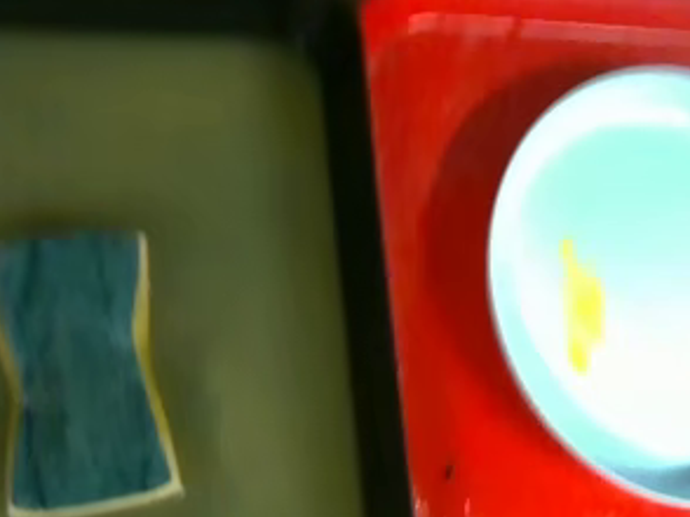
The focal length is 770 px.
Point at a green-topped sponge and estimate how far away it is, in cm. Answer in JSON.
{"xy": [66, 283], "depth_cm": 25.0}
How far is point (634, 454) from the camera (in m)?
0.320
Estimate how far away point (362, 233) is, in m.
0.283
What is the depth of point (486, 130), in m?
0.328
